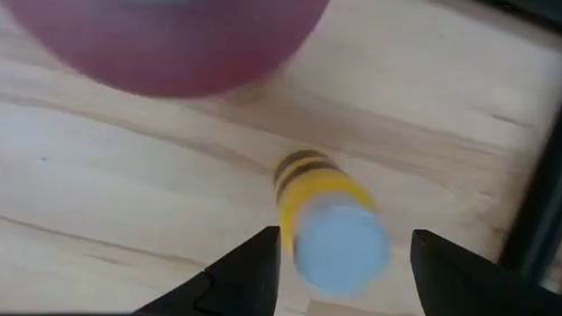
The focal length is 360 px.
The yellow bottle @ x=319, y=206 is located 15 mm from the end effector's fingertips.
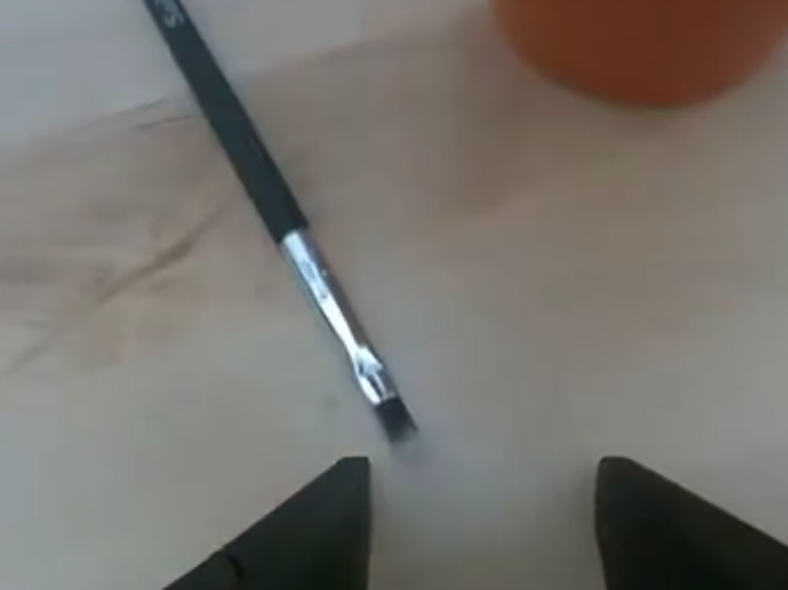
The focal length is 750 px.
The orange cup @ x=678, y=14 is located 70 mm from the end effector's fingertips.
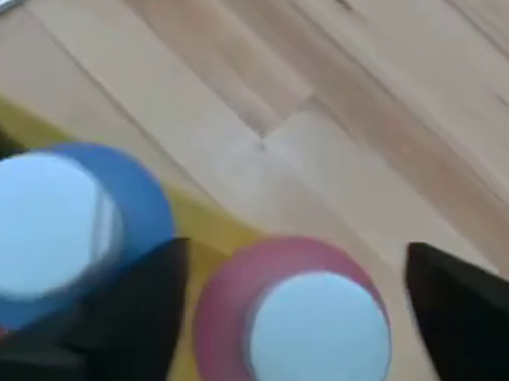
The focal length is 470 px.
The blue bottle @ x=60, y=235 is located 52 mm from the end effector's fingertips.
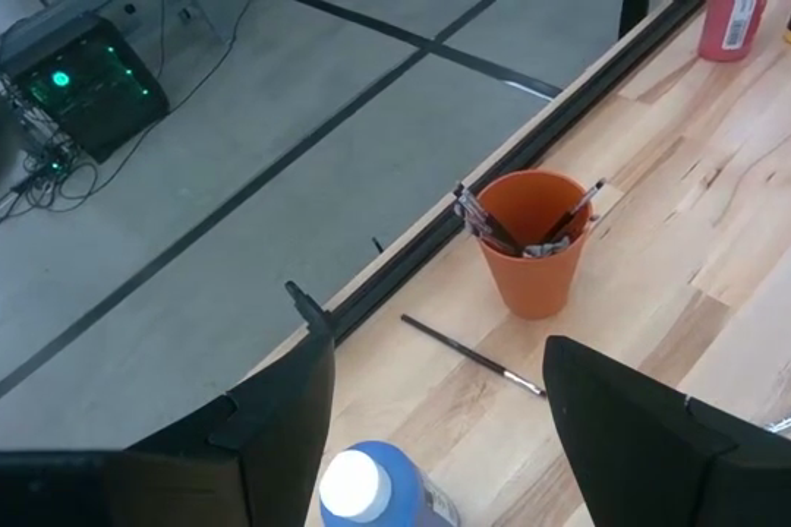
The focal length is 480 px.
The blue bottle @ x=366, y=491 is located 119 mm from the end effector's fingertips.
